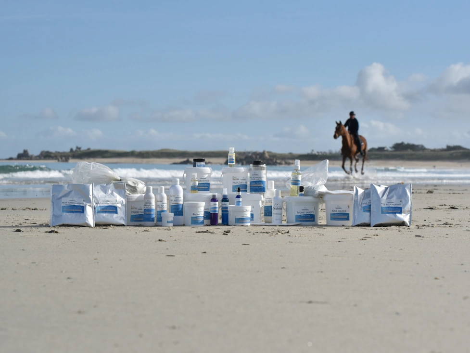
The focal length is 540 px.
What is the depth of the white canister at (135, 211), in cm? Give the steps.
Edges: (135, 194), (135, 225)
Physical size ≈ 36.1 cm
Size in pixels = 225 - 194 = 31 px
Distance = focal length · physical size / size in pixels = 540 · 36.1 / 31 = 628.8 cm
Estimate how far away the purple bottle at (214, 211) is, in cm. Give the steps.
Edges: (214, 193), (214, 225)
Physical size ≈ 37.1 cm
Size in pixels = 225 - 193 = 32 px
Distance = focal length · physical size / size in pixels = 540 · 37.1 / 32 = 626.1 cm
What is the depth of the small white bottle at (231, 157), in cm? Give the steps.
Edges: (231, 147), (231, 167)
Physical size ≈ 23.7 cm
Size in pixels = 167 - 147 = 20 px
Distance = focal length · physical size / size in pixels = 540 · 23.7 / 20 = 639.9 cm
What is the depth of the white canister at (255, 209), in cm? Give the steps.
Edges: (251, 193), (251, 223)
Physical size ≈ 35.2 cm
Size in pixels = 223 - 193 = 30 px
Distance = focal length · physical size / size in pixels = 540 · 35.2 / 30 = 633.6 cm
